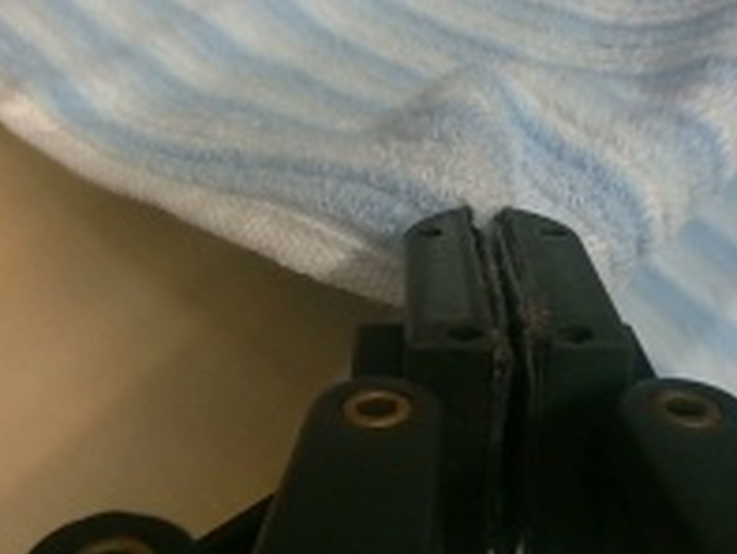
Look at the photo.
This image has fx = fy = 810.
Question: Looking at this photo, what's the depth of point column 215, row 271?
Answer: 18.0 cm from the camera.

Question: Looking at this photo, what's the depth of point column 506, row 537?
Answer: 9.1 cm from the camera.

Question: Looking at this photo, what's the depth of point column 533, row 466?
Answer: 8.5 cm from the camera.

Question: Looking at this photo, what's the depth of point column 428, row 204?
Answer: 13.3 cm from the camera.

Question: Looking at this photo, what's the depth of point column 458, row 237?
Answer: 11.3 cm from the camera.

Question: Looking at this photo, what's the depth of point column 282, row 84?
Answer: 19.6 cm from the camera.

